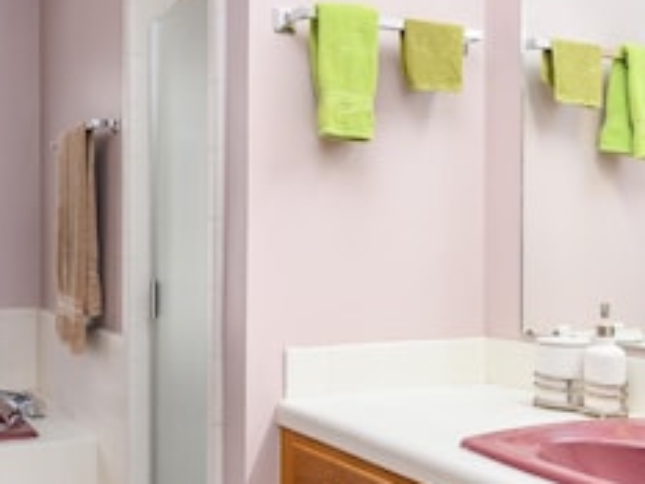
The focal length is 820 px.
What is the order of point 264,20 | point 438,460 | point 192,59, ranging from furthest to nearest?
point 192,59
point 264,20
point 438,460

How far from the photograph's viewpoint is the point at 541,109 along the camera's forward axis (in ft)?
6.41

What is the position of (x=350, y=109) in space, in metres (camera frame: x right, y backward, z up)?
(0.05, -1.78, 0.28)

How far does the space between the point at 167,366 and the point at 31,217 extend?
1745mm

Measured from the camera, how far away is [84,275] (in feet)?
9.29

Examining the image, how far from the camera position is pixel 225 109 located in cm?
188

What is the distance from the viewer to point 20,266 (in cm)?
379

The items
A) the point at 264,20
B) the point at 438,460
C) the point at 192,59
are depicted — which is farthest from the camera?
the point at 192,59

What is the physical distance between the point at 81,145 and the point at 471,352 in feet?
5.36

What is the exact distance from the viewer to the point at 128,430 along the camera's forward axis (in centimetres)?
251

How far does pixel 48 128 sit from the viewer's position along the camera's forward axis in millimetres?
3686

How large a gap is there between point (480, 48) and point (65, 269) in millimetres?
1764

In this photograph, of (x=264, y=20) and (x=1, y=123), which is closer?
(x=264, y=20)

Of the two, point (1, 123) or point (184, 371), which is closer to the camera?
point (184, 371)

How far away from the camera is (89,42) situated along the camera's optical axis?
9.91 ft

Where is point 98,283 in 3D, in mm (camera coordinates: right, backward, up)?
(-809, -2854, -150)

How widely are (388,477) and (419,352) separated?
537 mm

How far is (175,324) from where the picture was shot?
236 centimetres

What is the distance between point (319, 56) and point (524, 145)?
1.77 feet

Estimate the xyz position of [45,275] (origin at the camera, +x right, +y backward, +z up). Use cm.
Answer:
(-132, -375, -16)

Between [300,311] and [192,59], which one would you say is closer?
[300,311]

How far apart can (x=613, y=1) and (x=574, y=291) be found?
2.07 ft

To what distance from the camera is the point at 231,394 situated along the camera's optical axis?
184 centimetres
